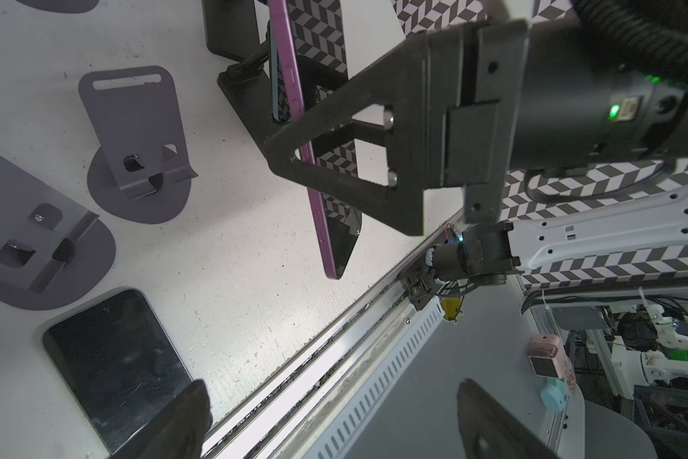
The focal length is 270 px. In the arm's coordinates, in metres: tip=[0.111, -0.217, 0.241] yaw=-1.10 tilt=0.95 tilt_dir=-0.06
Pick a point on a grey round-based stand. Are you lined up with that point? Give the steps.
Grey round-based stand: at (82, 273)
Spot straight below the gripper: (192, 347)
Gap right in the picture ≈ -0.097 m
Gap up in the picture ≈ 0.062 m
Picture right, in the arm's axes = (cos(yaw), sin(yaw)) = (cos(-1.10), sin(-1.10)) = (0.454, -0.891)
Picture up, in the arm's axes = (-sin(yaw), cos(yaw)) = (0.891, 0.454)
Move = gap right · picture right + gap up · picture up = -0.097 · (0.454, -0.891) + 0.062 · (0.891, 0.454) = (0.011, 0.115) m
Goal = tip + move = (0.111, -0.217) + (0.011, 0.115) = (0.122, -0.102) m
Length of the move = √(0.011² + 0.115²) = 0.116 m
Lined up (within 0.02 m)? 0.116 ≥ 0.02, so no
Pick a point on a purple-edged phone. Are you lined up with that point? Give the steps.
Purple-edged phone: at (304, 5)
Spot straight below the gripper: (192, 347)
Gap right in the picture ≈ -0.015 m (measured parallel to the ground, though from here the point appears right of the landing spot)
Gap up in the picture ≈ 0.148 m
Picture right, in the arm's axes = (cos(yaw), sin(yaw)) = (cos(-1.10), sin(-1.10)) = (0.454, -0.891)
Picture up, in the arm's axes = (-sin(yaw), cos(yaw)) = (0.891, 0.454)
Move = gap right · picture right + gap up · picture up = -0.015 · (0.454, -0.891) + 0.148 · (0.891, 0.454) = (0.125, 0.081) m
Goal = tip + move = (0.111, -0.217) + (0.125, 0.081) = (0.236, -0.136) m
Length of the move = √(0.125² + 0.081²) = 0.149 m
Lined up (within 0.02 m)? 0.149 ≥ 0.02, so no
